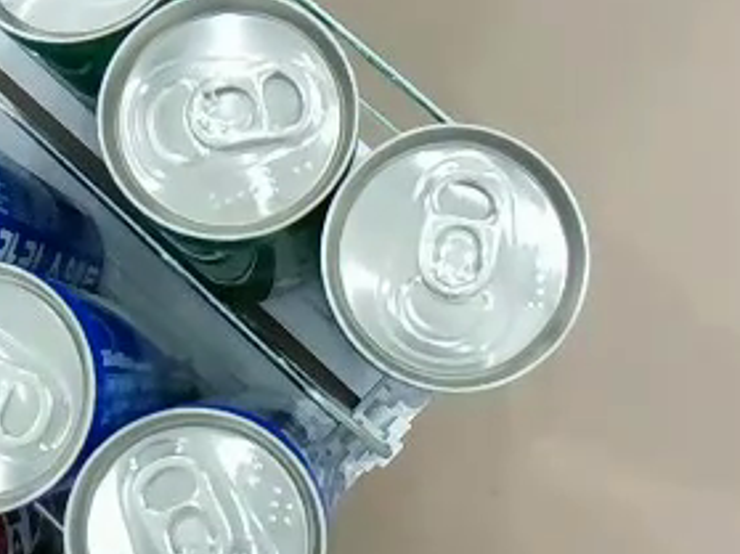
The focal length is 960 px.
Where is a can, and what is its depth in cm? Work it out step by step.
Position in the image: (457, 250)
Endpoints: (456, 125), (456, 390)
Size in pixels = 390 - 125 = 265 px
Actual size: about 5.1 cm
Depth = focal length * actual size / size in pixels = 960 * 5.1 / 265 = 18.5 cm
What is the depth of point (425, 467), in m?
0.32
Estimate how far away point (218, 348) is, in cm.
32.0
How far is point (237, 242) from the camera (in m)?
0.18
